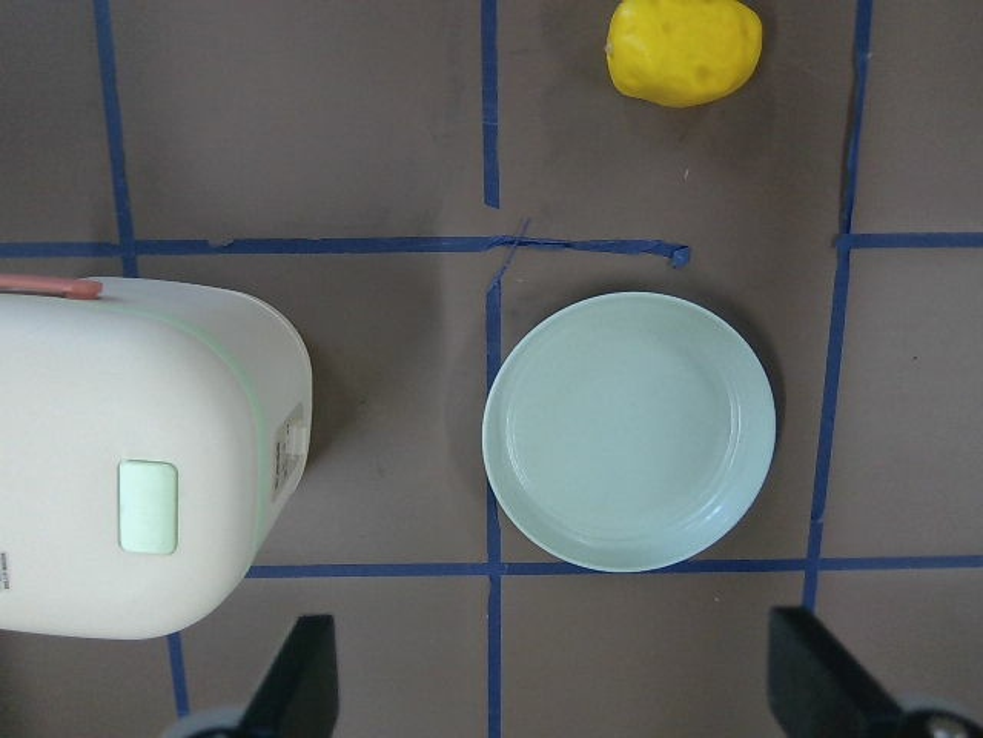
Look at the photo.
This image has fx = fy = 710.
> How broad is the button at (148, 483)?
1) 12 mm
2) 6 mm
3) 25 mm
3
